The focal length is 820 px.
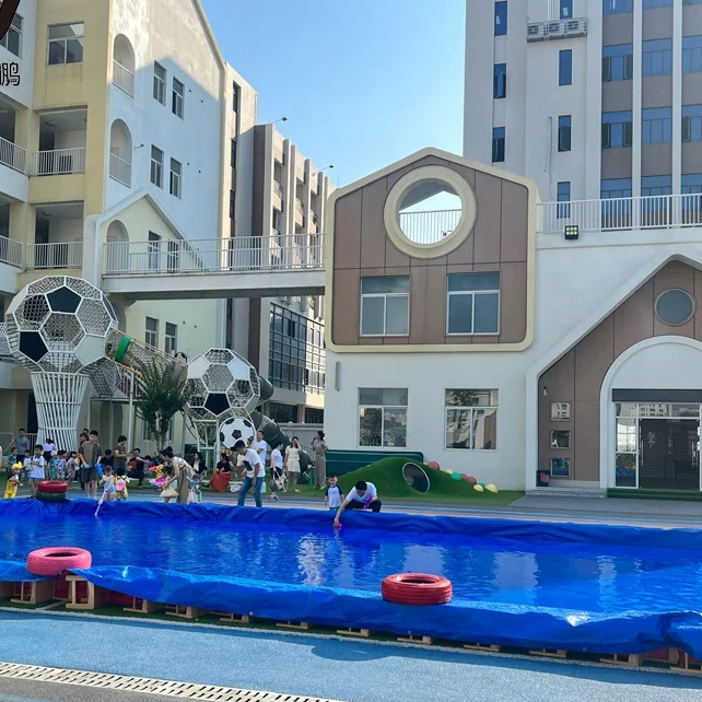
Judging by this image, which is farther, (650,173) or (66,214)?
(650,173)

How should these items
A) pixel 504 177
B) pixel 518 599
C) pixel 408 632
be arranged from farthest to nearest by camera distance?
1. pixel 504 177
2. pixel 518 599
3. pixel 408 632

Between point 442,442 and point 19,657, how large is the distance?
845 inches

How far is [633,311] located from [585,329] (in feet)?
5.85

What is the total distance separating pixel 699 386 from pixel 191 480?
15.8m

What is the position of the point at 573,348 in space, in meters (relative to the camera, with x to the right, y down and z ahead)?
(7.20, -0.08, 26.69)

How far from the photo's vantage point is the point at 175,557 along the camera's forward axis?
46.7 feet

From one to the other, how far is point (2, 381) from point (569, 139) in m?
32.4

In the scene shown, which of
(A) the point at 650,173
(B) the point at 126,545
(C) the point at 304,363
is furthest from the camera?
(C) the point at 304,363

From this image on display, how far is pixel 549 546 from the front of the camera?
53.1 feet

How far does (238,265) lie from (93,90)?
35.1 feet

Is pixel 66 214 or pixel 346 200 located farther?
pixel 66 214

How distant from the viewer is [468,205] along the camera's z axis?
28476mm

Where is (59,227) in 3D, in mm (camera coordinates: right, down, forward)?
(-13701, -5776, 38338)

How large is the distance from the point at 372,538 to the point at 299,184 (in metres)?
52.7

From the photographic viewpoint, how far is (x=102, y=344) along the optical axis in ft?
97.7

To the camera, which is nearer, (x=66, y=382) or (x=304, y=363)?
(x=66, y=382)

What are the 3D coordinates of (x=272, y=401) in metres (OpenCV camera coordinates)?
(-5.58, 3.63, 58.06)

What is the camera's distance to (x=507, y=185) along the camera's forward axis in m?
28.1

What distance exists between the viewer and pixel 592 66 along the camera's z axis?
1819 inches

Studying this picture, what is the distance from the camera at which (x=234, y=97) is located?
2208 inches

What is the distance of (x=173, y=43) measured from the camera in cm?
4289

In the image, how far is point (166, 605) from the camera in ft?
31.0
